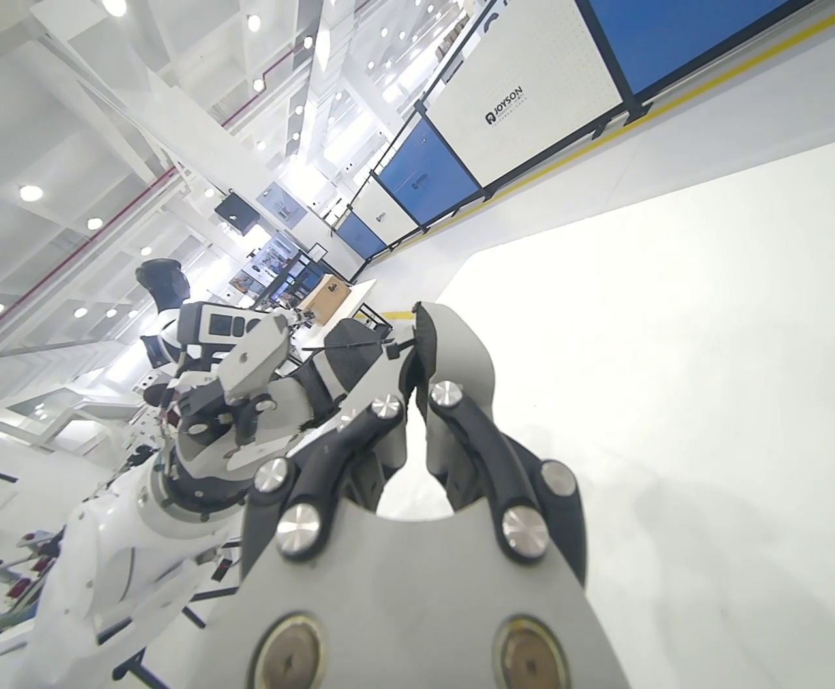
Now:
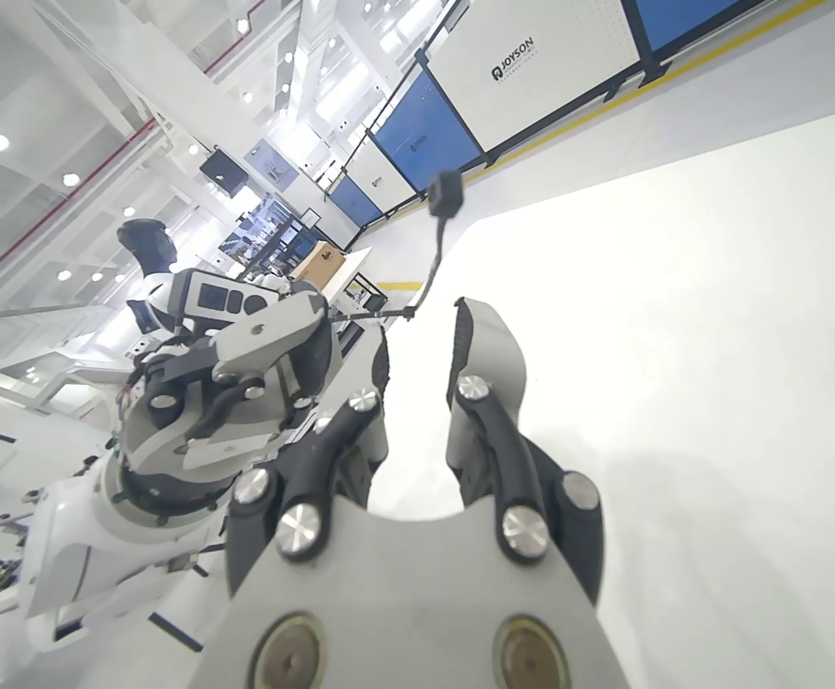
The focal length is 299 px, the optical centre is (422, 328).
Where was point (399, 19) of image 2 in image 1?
[399, 74]
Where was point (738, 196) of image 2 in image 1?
[710, 226]
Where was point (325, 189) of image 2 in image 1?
[331, 225]
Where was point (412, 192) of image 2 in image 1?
[414, 225]
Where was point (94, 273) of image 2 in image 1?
[109, 309]
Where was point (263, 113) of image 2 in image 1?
[275, 159]
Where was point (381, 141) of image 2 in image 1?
[385, 180]
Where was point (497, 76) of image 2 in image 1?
[490, 120]
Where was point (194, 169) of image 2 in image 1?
[209, 211]
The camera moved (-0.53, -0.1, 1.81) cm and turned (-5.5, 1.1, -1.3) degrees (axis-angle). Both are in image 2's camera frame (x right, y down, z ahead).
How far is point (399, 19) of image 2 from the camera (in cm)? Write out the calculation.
Match in image 1: (399, 74)
Lens distortion: small
Without the rotation = (399, 74) rotated by (5.5, -1.1, 1.3) degrees = (397, 19)
Shift in x = 397 - 399 = -2 px, too small to triangulate
Depth ≈ 448.3 cm
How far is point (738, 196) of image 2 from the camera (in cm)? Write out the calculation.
Match in image 1: (710, 226)
Lens distortion: small
Without the rotation = (710, 226) rotated by (5.5, -1.1, 1.3) degrees = (712, 202)
Shift in x = 712 - 738 = -26 px
Pixels from centre = 712 - 422 = 290 px
Depth = (focal length × move right - pixels from centre × move ahead) / shift = (299 × (-0.53) - 290 × 1.81) / (-26) = (-158.47 - 524.9) / (-26) = -683.37 / (-26) = 26.3 cm
